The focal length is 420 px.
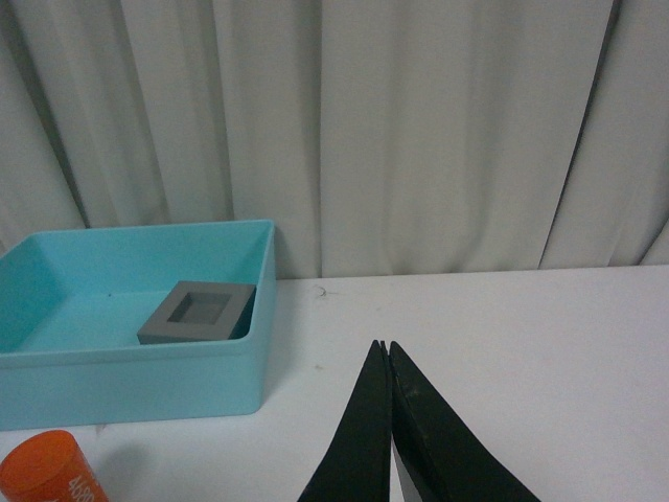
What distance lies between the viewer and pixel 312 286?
59.5 centimetres

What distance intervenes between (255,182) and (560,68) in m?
0.37

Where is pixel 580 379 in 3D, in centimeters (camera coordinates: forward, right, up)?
(43.7, 26.0, -13.0)

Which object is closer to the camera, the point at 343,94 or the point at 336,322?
the point at 343,94

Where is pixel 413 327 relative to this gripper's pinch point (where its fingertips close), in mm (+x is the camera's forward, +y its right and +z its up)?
(411, 88, -66)

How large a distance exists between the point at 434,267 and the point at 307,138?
10.41 inches

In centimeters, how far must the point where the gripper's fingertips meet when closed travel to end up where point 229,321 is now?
32.1

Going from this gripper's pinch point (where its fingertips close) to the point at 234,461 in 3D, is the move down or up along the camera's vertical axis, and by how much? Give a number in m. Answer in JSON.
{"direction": "down", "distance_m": 0.159}

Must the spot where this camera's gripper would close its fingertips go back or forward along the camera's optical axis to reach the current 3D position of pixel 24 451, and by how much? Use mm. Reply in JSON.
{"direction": "forward", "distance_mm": 188}

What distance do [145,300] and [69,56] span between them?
0.30 m

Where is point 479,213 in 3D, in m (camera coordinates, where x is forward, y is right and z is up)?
(0.560, 0.194, 0.057)

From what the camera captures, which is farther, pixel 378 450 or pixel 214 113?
pixel 214 113

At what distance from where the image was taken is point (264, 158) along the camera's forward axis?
503mm

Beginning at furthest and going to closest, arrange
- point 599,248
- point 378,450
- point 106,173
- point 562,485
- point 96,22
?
point 599,248
point 106,173
point 96,22
point 562,485
point 378,450

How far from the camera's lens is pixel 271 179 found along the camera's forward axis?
1.706 ft

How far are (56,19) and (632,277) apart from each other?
0.77 m

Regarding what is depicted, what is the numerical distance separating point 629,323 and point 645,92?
27.0cm

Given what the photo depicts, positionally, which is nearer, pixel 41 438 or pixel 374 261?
pixel 41 438

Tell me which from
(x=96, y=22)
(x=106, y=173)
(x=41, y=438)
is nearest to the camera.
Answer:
(x=41, y=438)

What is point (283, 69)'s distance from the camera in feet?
1.47

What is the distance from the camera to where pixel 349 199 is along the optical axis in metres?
0.53

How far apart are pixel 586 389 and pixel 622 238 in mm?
273

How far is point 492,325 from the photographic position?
0.51m

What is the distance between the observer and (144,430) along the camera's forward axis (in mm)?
395

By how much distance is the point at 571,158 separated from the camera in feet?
1.64

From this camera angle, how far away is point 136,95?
1.555 feet

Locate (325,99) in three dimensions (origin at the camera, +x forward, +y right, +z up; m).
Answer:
(0.451, -0.011, 0.170)
